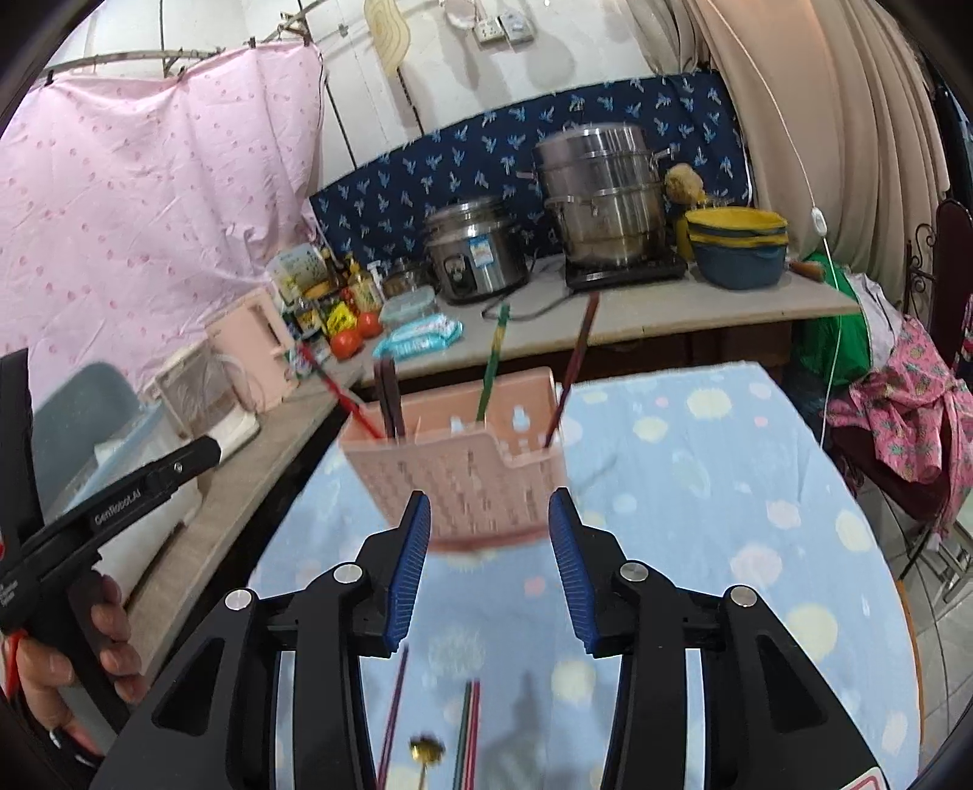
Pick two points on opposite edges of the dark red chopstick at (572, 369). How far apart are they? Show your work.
True span ≈ 13.2 cm
Opposite edges: (549, 447), (597, 292)
Span in pixels = √((597 - 549)² + (447 - 292)²) = 162 px
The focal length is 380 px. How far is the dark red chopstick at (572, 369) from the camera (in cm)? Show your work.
Depth = focal length · true span / span in pixels = 380 · 13.2 / 162 = 31.0 cm
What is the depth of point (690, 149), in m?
0.761
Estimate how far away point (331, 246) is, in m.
1.226
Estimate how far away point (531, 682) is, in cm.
22.6
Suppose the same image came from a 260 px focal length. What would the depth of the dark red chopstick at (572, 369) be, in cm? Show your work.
Depth = focal length · true span / span in pixels = 260 · 13.2 / 162 = 21.2 cm
